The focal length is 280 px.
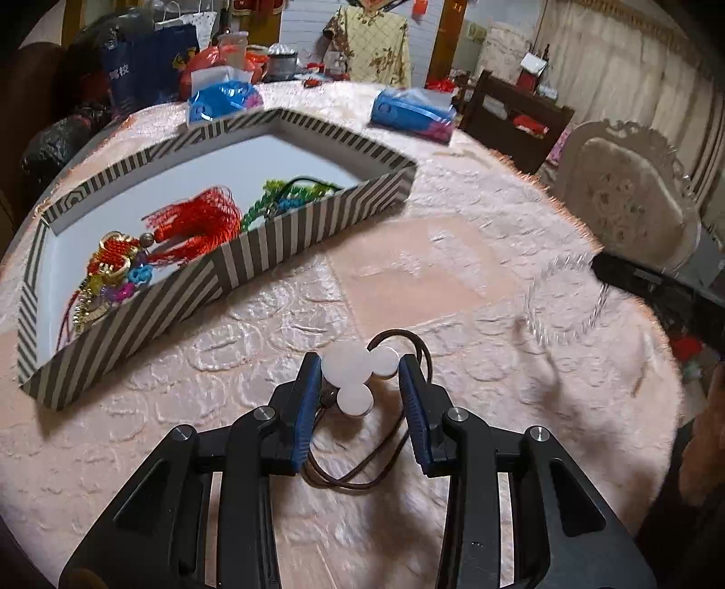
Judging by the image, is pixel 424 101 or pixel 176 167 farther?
pixel 424 101

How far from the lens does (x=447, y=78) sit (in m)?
2.437

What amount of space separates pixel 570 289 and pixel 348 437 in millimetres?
232

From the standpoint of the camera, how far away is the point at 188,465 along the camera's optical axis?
2.08 inches

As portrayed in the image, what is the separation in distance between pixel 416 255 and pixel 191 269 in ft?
0.484

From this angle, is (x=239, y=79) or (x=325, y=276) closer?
(x=325, y=276)

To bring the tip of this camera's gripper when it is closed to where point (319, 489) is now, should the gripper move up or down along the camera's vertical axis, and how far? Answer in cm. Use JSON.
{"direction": "down", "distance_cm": 4.8}

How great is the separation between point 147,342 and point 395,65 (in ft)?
10.629

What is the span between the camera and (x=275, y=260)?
0.554 ft

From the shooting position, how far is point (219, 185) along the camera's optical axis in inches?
8.85

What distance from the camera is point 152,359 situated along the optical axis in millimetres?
121

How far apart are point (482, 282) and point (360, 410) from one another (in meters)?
0.134

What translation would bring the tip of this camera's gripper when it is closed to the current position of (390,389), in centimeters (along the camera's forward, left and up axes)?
(0.2, -1.6, -1.1)

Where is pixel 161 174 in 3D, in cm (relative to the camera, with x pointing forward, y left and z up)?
(23.2, 22.0, 13.7)

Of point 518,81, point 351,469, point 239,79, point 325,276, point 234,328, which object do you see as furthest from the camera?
point 518,81

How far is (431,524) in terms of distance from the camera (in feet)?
0.302

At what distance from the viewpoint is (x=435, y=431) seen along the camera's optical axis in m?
0.074

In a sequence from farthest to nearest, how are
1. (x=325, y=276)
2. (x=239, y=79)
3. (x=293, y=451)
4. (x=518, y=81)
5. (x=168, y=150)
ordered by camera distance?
(x=518, y=81) > (x=239, y=79) > (x=168, y=150) > (x=325, y=276) > (x=293, y=451)

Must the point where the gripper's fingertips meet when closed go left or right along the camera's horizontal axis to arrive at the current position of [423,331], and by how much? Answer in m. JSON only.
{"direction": "right", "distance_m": 0.038}

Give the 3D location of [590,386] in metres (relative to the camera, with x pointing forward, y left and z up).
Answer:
(0.143, -0.169, -0.065)

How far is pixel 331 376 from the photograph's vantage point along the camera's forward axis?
11.8 cm

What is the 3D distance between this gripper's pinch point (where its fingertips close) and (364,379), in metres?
0.012

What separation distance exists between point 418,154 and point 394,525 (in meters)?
0.380

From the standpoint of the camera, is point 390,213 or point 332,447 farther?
point 390,213

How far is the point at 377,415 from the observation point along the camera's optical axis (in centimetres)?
12.4

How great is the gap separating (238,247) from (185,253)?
66 mm

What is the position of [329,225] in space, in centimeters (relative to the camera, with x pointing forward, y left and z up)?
(18.6, 2.0, 4.9)
